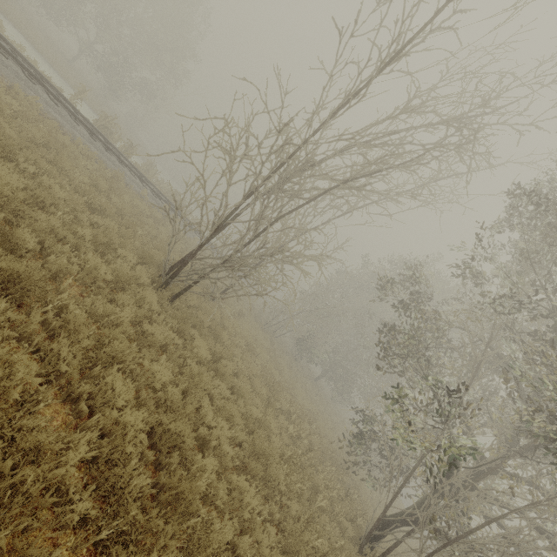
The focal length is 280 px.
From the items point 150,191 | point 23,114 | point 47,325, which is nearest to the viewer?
point 47,325

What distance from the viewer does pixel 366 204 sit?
1405 cm

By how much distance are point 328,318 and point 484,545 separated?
61.9 ft

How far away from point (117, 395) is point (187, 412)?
4.67 feet

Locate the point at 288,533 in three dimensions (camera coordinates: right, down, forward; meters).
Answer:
(0.22, 5.52, 6.04)

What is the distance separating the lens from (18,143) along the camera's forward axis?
278 inches

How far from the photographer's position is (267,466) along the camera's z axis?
7.10 metres

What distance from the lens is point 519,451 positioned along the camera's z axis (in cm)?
802

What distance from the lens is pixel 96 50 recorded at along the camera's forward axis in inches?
1076

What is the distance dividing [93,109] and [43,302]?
30217 millimetres

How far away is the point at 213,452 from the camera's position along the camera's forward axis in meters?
5.51

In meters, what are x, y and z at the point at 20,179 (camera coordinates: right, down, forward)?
(-5.68, -2.18, 6.13)

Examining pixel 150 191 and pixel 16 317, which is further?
pixel 150 191

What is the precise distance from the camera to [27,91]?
10039mm

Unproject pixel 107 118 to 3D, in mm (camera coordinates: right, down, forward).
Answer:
(-10861, -10143, 17688)

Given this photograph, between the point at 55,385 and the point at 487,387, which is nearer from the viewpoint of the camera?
the point at 55,385

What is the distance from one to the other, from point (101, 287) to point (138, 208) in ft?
25.6

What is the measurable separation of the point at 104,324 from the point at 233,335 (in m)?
7.92

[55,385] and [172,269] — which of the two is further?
[172,269]

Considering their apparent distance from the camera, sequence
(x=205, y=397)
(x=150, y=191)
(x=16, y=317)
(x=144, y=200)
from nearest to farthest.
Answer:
1. (x=16, y=317)
2. (x=205, y=397)
3. (x=144, y=200)
4. (x=150, y=191)

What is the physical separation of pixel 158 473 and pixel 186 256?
6634 millimetres

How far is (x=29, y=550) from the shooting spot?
88.7 inches

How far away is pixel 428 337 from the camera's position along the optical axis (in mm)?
10453
